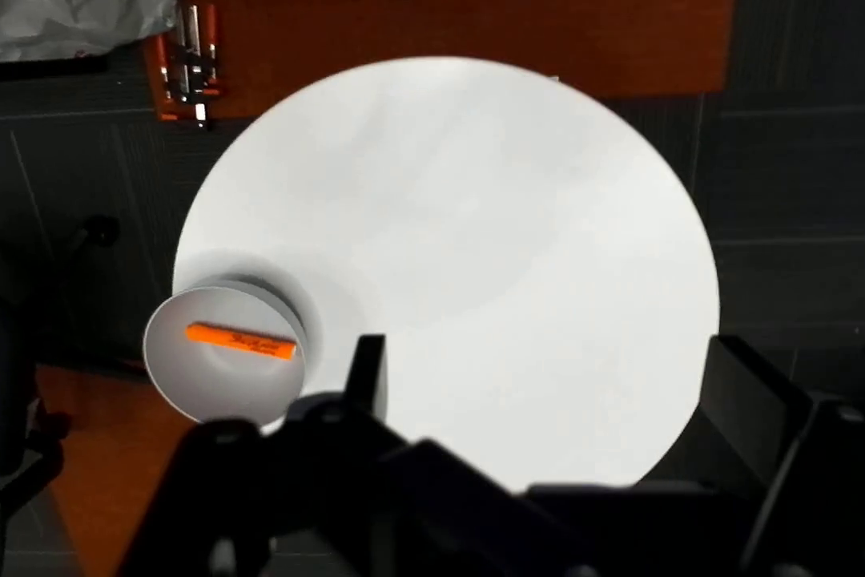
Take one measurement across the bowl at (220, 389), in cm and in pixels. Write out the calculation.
Real size ~ 16.9 cm
Edges: (142, 346), (305, 357)
Apparent size = sqrt((305 - 142)**2 + (357 - 346)**2) = 163 px
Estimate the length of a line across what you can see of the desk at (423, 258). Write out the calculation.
Real size ~ 57.4 cm
Edges: (190, 208), (718, 322)
Apparent size = sqrt((718 - 190)**2 + (322 - 208)**2) = 540 px
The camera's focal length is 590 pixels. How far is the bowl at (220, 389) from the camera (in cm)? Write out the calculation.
Depth = focal length * real size / apparent size = 590 * 16.9 / 163 = 61.2 cm
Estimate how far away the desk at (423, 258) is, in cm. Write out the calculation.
Depth = focal length * real size / apparent size = 590 * 57.4 / 540 = 62.7 cm
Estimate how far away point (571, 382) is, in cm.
67.2
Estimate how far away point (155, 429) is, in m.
1.704
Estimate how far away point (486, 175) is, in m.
0.586
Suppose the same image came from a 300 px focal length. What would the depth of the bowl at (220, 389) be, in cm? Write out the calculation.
Depth = focal length * real size / apparent size = 300 * 16.9 / 163 = 31.1 cm
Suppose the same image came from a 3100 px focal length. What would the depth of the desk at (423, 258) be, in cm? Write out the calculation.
Depth = focal length * real size / apparent size = 3100 * 57.4 / 540 = 329.5 cm
